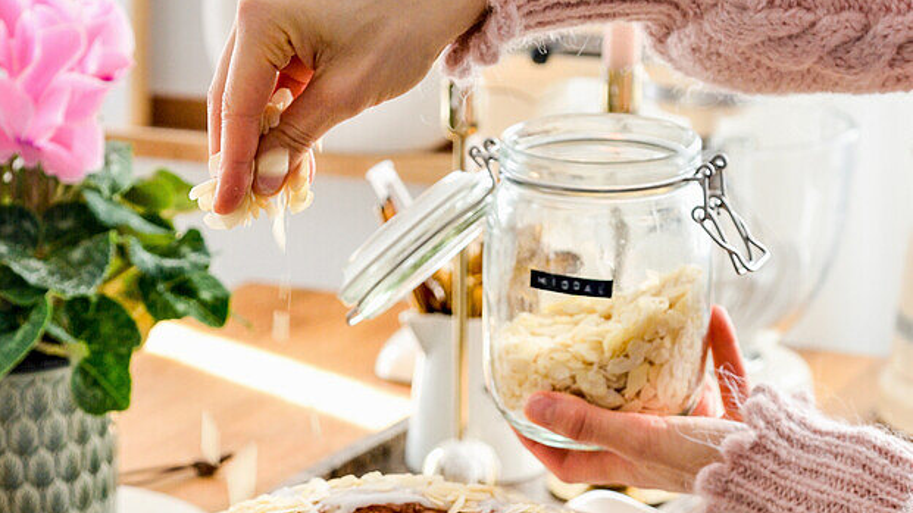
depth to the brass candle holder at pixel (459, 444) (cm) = 151.8
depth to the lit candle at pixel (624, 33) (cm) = 146.6
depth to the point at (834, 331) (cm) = 222.3
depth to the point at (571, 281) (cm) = 127.7
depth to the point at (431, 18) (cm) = 116.2
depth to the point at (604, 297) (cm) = 127.4
